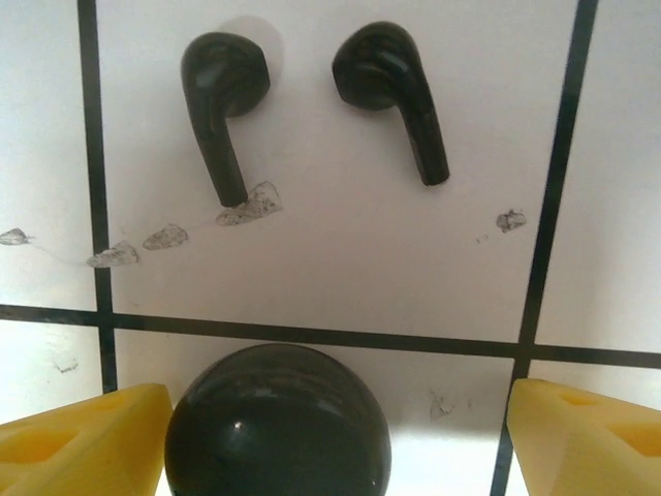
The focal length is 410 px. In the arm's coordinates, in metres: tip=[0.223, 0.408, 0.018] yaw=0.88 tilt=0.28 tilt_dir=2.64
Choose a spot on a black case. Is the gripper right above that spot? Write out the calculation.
Black case: at (277, 435)
Where the gripper would land: (339, 402)
Offset right in the image ≈ -0.012 m
Offset up in the image ≈ 0.000 m
Image right, in the arm's axes = (cos(yaw), sin(yaw)) = (cos(0.88), sin(0.88)) = (0.637, 0.771)
Image up, in the arm's axes = (-sin(yaw), cos(yaw)) = (-0.771, 0.637)
Move = offset right · image right + offset up · image up = -0.012 · (0.637, 0.771) + 0.000 · (-0.771, 0.637) = (-0.008, -0.009) m
Goal = tip + move = (0.223, 0.408) + (-0.008, -0.009) = (0.215, 0.399) m
Distance to move = √((-0.008)² + (-0.009)²) = 0.012 m
Lined up (within 0.02 m)? 0.012 < 0.02, so yes
